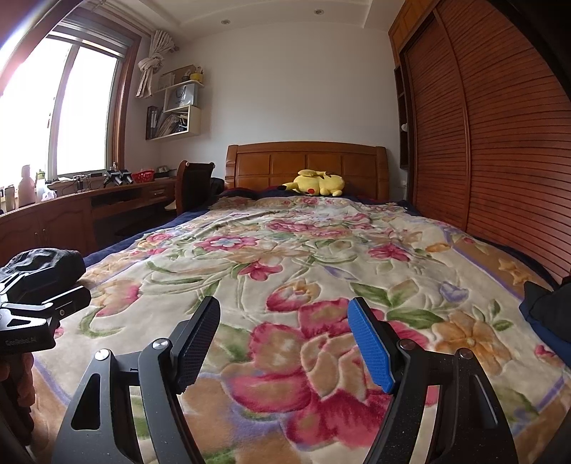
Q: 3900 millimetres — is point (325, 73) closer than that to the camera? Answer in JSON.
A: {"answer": true}
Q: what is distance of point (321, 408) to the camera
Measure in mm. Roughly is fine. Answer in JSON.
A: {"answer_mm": 193}
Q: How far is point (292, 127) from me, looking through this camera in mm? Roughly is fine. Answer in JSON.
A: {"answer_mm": 2576}
